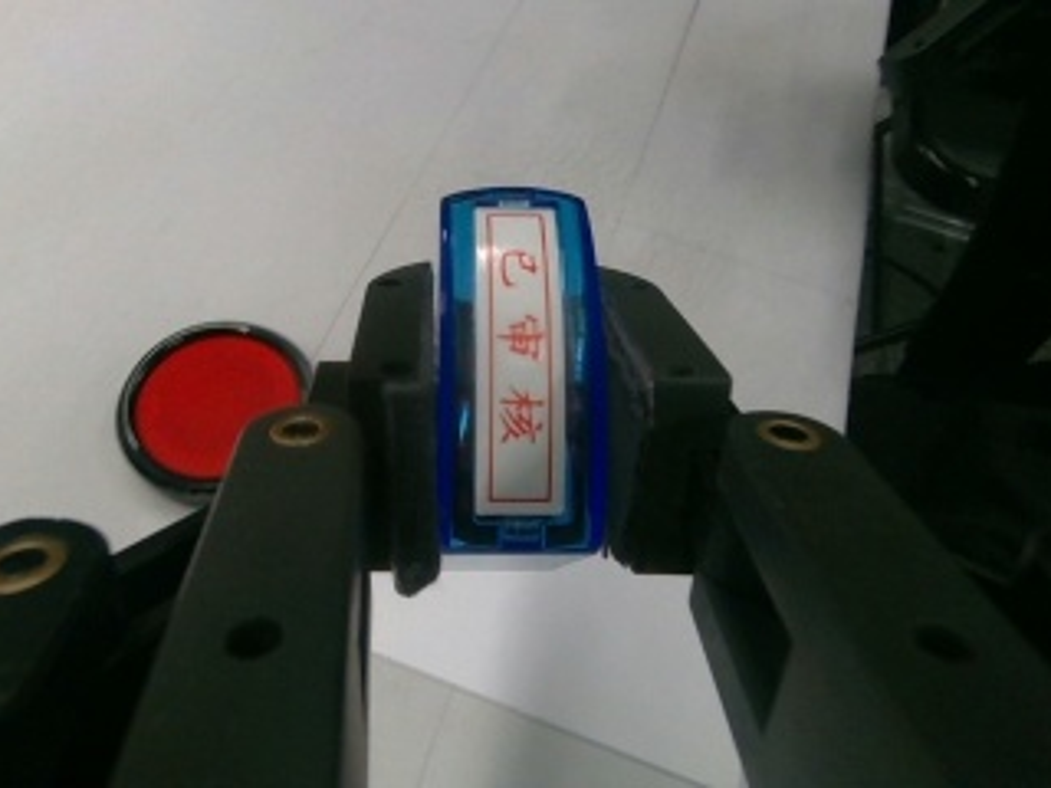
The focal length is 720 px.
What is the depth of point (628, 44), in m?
0.383
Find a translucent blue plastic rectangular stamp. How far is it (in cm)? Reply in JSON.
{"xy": [520, 352], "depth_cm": 10.0}
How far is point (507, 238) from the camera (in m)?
0.105
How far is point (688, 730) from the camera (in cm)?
21.6
